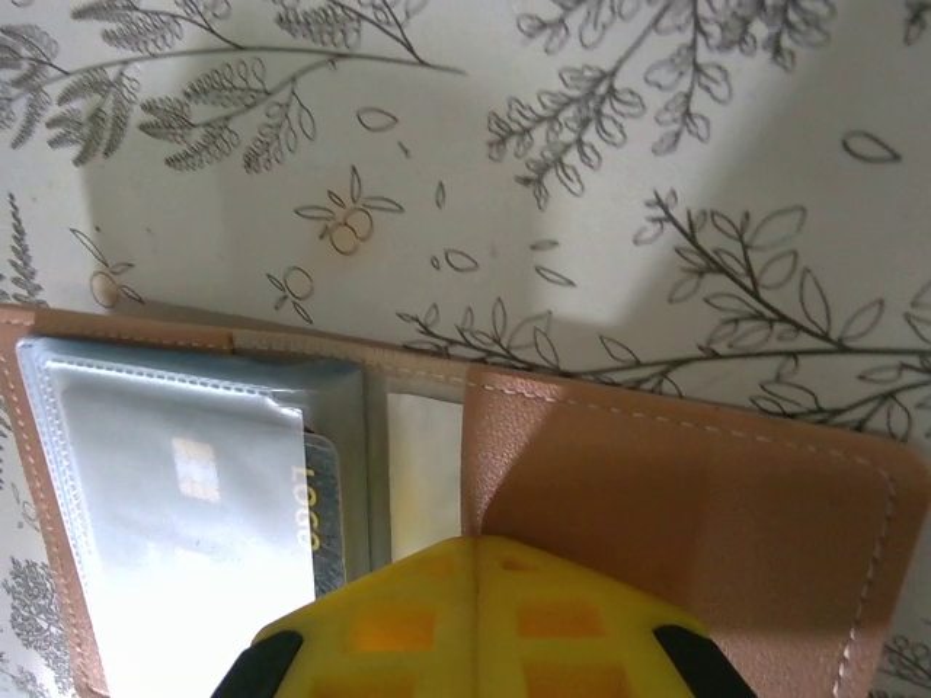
In the wrist camera, up or down from the end effector centerline, how far is the card holder seen at (560, 454) (cm)? -> 2.3 centimeters up.
Tell me which way, left or right, the TCP should go for the card holder seen at (560, 454). -> Right.
